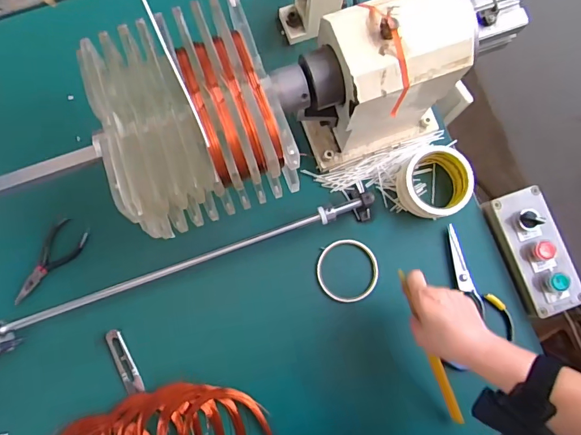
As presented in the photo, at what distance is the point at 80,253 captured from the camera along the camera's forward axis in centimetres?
60.1

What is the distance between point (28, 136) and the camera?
719 mm

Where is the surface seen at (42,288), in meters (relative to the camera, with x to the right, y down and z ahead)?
(-0.349, 0.099, 0.592)

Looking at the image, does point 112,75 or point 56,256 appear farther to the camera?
point 56,256

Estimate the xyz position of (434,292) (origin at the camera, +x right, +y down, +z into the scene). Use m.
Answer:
(0.165, 0.086, 0.481)

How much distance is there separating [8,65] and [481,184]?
56.24 inches

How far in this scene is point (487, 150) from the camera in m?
1.453

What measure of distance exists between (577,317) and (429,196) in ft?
4.023

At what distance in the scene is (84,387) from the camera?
71.3 cm

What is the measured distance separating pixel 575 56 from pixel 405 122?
1.094m

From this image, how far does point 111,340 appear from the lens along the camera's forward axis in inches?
22.49

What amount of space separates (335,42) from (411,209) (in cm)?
27.4

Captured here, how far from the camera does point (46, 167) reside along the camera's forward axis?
466 millimetres

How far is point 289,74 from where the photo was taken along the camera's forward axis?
0.450 meters

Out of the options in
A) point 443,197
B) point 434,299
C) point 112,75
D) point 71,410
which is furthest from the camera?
point 71,410

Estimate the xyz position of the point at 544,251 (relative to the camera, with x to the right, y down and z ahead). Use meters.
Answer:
(0.354, 0.047, 0.587)

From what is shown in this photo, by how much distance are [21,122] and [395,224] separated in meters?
0.638

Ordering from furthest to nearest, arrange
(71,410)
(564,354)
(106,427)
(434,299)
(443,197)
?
1. (564,354)
2. (71,410)
3. (443,197)
4. (106,427)
5. (434,299)

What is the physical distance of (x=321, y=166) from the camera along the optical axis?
0.614 m

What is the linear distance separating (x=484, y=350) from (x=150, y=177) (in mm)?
376

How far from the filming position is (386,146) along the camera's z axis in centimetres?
61.8

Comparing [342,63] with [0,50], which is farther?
[0,50]
